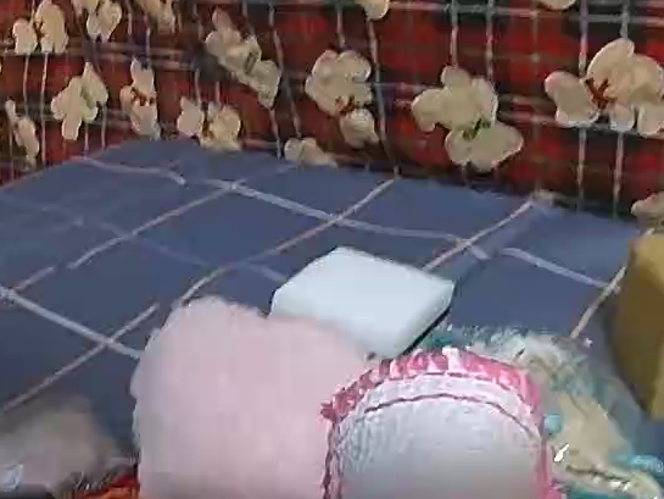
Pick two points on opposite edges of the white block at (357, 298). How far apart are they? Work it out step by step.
Actual size ≈ 6.2 cm
Edge pixels: (293, 274), (432, 327)
Size in the image = √((432 - 293)² + (327 - 274)²) = 149 px
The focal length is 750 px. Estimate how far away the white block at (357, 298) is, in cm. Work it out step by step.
Depth = focal length · actual size / size in the image = 750 · 6.2 / 149 = 31.2 cm
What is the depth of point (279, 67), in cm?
52.4
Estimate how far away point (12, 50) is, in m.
0.664
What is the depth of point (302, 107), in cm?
54.1
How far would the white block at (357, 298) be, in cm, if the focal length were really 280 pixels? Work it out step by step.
Depth = focal length · actual size / size in the image = 280 · 6.2 / 149 = 11.7 cm
